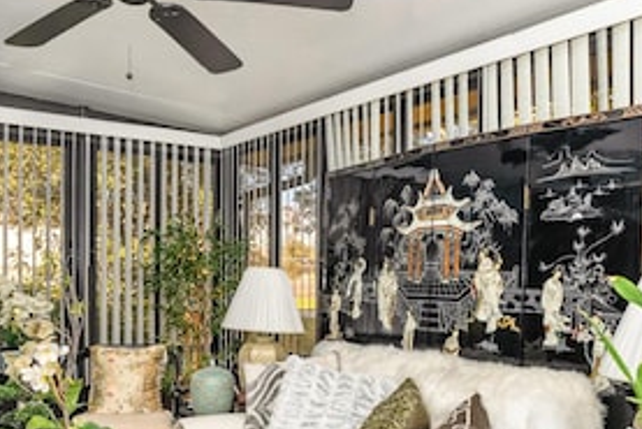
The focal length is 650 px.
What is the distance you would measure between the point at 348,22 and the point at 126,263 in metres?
2.64

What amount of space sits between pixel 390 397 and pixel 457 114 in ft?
4.89

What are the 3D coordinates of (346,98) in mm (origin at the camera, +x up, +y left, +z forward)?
(676, -142, 4002)

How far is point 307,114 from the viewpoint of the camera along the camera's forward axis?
433 centimetres

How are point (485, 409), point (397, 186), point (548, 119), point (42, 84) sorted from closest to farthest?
point (485, 409), point (548, 119), point (397, 186), point (42, 84)

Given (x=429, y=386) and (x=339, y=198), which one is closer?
(x=429, y=386)

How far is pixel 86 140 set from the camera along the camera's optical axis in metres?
4.82

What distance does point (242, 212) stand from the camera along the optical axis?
5.03 m

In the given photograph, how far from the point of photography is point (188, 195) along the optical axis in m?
5.24

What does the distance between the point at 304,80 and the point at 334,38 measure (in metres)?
0.70

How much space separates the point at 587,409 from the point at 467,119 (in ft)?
4.96

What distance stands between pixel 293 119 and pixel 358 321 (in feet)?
4.87

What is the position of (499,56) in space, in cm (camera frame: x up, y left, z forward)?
(70, -81, 311)

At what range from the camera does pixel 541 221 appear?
2860 mm

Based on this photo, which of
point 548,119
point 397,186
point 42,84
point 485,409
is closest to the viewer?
point 485,409

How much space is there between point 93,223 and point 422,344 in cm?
271

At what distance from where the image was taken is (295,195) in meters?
4.45

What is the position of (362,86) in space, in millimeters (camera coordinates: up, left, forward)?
(725, -232, 3911)

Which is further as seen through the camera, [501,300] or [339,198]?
[339,198]

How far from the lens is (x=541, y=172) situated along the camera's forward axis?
113 inches

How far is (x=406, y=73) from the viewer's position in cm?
360

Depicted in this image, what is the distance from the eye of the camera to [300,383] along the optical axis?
2975 millimetres

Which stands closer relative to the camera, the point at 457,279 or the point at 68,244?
the point at 457,279
